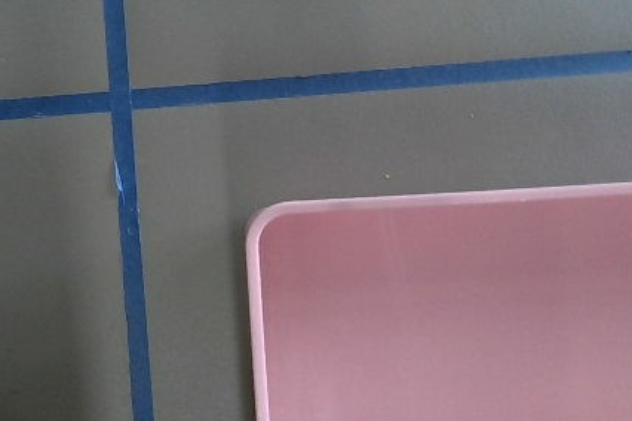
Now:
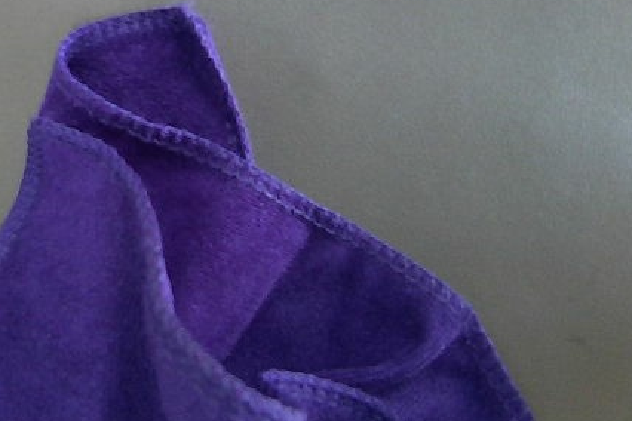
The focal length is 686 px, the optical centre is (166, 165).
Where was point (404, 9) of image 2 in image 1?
out of view
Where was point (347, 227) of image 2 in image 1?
out of view
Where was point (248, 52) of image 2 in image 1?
out of view
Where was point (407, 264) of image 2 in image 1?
out of view
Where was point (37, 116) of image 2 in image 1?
out of view
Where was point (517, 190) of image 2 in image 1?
out of view
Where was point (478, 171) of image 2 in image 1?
out of view
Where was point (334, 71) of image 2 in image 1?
out of view
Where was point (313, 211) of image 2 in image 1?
out of view
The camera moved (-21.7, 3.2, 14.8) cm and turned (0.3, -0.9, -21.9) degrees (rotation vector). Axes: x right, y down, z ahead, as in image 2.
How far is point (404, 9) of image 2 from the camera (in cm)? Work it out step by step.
Match in image 1: out of view, so can't triangulate
Depth by eye: about 19.3 cm
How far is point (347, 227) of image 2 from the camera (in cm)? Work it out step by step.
Match in image 1: out of view, so can't triangulate
Depth by eye: about 18.7 cm
